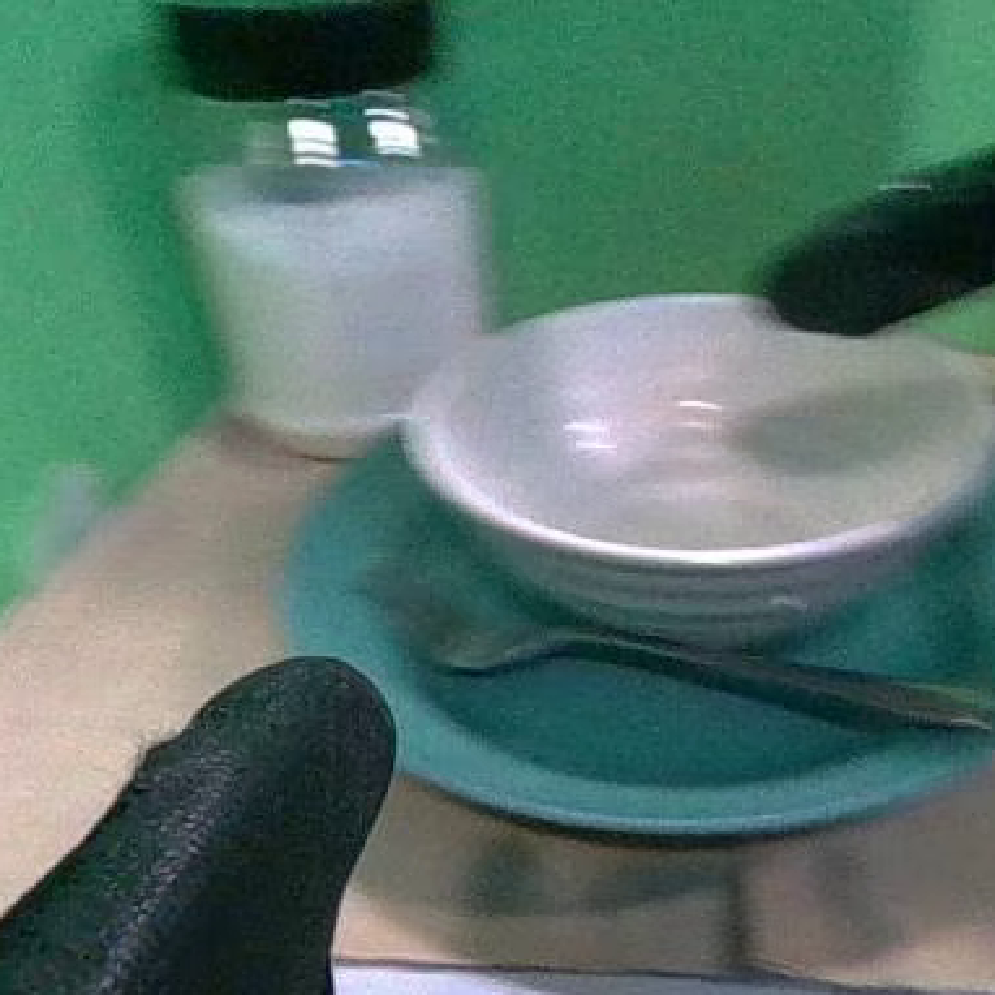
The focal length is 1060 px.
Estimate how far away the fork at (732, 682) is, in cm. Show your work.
Real span ≈ 15.7 cm
Endpoints: (386, 612), (953, 728)
Apparent span = √((953 − 386)² + (728 − 612)²) = 579 px
Distance from the camera = focal length × real span ÷ apparent span = 1060 × 15.7 ÷ 579 = 28.7 cm
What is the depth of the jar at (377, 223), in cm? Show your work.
Real span ≈ 10.7 cm
Endpoints: (188, 235), (479, 218)
Apparent span = √((479 − 188)² + (235 − 218)²) = 291 px
Distance from the camera = focal length × real span ÷ apparent span = 1060 × 10.7 ÷ 291 = 39.0 cm
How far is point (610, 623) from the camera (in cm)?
27.9
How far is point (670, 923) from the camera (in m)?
0.240
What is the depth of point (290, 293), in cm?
37.9
